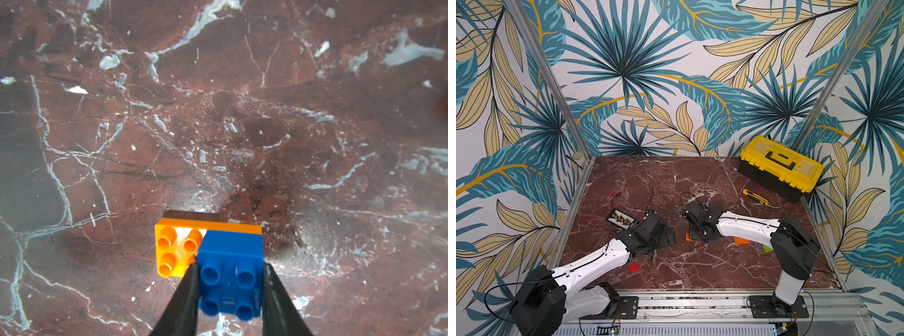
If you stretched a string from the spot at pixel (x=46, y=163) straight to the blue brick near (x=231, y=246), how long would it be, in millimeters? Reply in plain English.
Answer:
Approximately 135 mm.
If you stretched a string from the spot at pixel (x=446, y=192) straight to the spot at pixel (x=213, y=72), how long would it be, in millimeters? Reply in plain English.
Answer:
Approximately 136 mm.
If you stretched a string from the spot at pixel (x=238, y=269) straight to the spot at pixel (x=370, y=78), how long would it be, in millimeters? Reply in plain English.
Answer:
Approximately 108 mm.
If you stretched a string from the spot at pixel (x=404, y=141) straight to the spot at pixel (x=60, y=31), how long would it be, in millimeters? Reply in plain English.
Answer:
Approximately 200 mm.
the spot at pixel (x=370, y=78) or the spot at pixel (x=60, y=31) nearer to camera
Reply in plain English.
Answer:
The spot at pixel (x=370, y=78).
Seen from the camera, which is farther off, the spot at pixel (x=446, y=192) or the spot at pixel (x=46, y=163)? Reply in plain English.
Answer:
The spot at pixel (x=46, y=163), by depth.
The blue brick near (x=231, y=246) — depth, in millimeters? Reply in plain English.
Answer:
Estimated at 95 mm.
